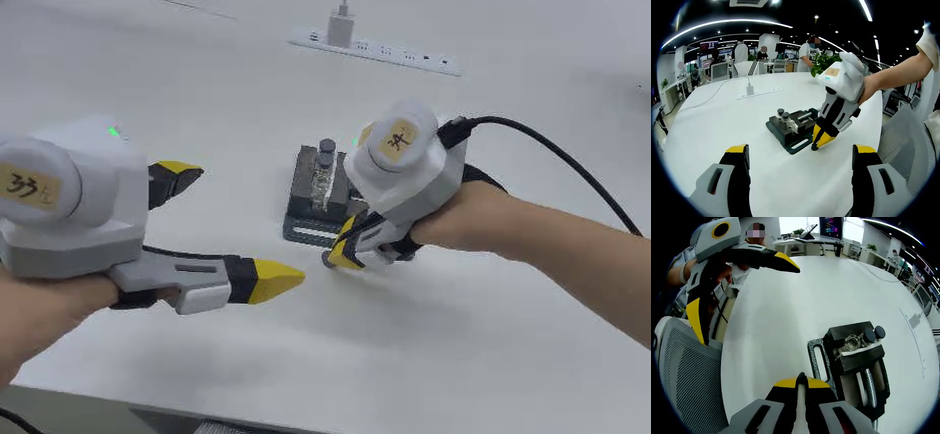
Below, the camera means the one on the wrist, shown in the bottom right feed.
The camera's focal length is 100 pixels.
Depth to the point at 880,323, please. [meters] about 0.173 m
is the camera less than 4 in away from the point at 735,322 no
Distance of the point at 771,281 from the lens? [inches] about 10.5 in
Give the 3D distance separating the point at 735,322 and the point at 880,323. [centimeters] about 34.7 cm
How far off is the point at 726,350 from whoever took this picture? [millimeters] about 152 mm
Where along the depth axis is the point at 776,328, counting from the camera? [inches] about 6.8 in
